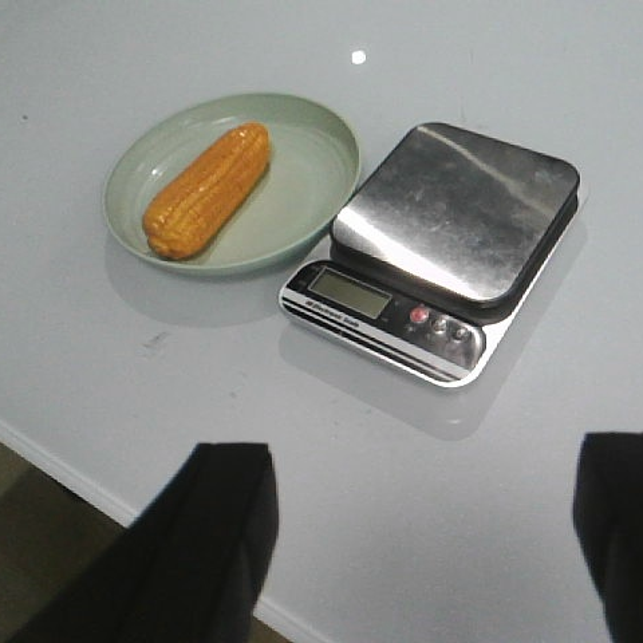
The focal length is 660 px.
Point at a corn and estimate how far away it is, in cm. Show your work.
Pixel: (197, 201)
Edges: (188, 168), (233, 213)
Apparent span = √((233 − 188)² + (213 − 168)²) = 64 px
Real span ≈ 4.5 cm
Distance = focal length × real span / apparent span = 660 × 4.5 / 64 = 46.4 cm
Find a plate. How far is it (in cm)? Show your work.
Pixel: (311, 177)
Edges: (106, 215), (359, 154)
Apparent span = √((359 − 106)² + (215 − 154)²) = 260 px
Real span ≈ 19.3 cm
Distance = focal length × real span / apparent span = 660 × 19.3 / 260 = 49.0 cm
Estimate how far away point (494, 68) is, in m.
0.617
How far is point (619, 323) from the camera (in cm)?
42.6
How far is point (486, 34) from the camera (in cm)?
65.4
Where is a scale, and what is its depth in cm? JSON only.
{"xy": [427, 267], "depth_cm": 41.8}
